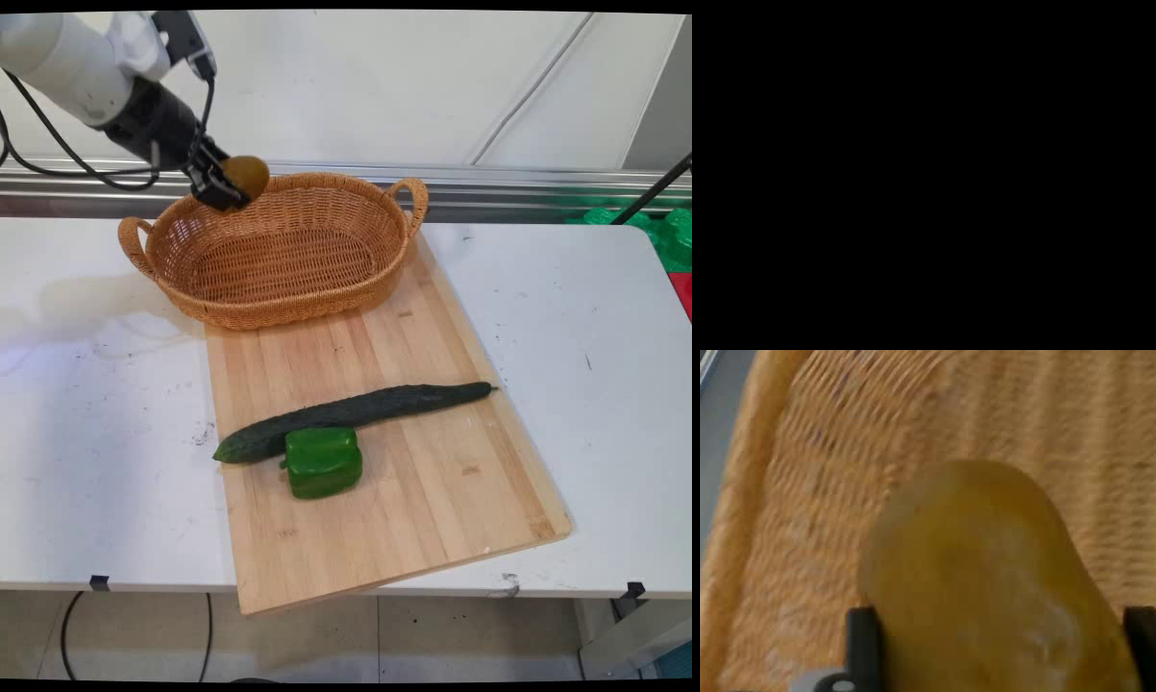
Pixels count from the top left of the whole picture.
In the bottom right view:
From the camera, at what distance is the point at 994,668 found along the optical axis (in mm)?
158

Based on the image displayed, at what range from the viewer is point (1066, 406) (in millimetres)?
393

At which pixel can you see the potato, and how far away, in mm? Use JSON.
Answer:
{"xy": [997, 613], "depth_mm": 161}

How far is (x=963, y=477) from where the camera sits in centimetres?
18.0

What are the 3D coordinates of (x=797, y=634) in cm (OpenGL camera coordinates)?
(-5.9, -5.1, -37.1)

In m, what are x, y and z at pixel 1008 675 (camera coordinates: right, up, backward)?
(0.015, -0.029, -0.156)

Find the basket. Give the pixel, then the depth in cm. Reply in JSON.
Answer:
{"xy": [823, 449], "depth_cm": 38.7}

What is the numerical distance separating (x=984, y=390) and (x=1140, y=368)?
0.071 metres

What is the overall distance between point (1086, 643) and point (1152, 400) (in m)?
0.251

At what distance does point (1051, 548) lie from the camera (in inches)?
6.71

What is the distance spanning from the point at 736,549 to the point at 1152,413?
196mm

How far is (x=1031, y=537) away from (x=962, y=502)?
16 millimetres

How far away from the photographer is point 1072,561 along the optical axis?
6.80 inches

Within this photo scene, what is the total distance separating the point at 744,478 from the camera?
0.342 meters

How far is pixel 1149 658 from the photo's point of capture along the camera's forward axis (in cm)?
16.4

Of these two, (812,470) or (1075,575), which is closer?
(1075,575)

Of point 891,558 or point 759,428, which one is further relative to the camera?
point 759,428

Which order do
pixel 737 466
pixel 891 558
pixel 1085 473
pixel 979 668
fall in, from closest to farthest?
pixel 979 668
pixel 891 558
pixel 737 466
pixel 1085 473

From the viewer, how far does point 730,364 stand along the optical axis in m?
0.524
